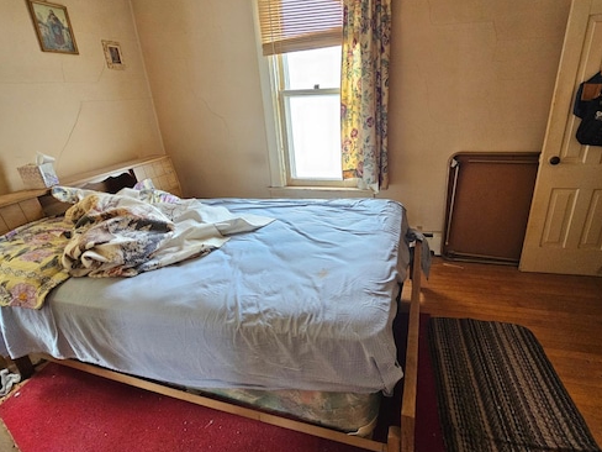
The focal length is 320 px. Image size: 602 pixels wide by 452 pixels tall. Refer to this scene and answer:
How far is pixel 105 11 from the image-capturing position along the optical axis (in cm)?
253

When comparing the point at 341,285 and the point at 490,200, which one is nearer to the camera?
the point at 341,285

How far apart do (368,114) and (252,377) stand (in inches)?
74.3

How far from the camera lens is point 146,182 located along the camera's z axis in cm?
243

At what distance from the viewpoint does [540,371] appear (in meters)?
1.61

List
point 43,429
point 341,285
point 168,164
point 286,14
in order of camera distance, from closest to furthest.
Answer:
point 341,285 < point 43,429 < point 286,14 < point 168,164

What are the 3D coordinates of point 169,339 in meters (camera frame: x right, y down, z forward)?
(-0.50, 0.43, 1.33)

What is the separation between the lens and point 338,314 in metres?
1.16

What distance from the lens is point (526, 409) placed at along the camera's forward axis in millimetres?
1440

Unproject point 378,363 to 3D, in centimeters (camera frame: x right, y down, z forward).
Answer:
(26, 45, 107)

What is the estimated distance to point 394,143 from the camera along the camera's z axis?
2506 mm

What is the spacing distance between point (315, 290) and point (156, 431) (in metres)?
1.02

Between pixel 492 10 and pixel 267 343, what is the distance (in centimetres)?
245

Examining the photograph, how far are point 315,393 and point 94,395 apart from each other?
4.10 feet

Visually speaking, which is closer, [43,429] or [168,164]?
[43,429]

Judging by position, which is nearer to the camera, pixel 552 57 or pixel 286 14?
pixel 552 57

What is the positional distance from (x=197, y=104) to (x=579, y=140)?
2.92 m

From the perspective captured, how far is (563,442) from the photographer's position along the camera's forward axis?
1.30 meters

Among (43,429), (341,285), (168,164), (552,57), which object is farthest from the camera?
(168,164)

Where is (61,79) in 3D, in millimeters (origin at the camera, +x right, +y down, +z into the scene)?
(-1609, -1000, 2288)

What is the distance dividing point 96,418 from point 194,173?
2.07 meters

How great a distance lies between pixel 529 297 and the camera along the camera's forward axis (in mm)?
2129

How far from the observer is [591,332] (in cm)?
179
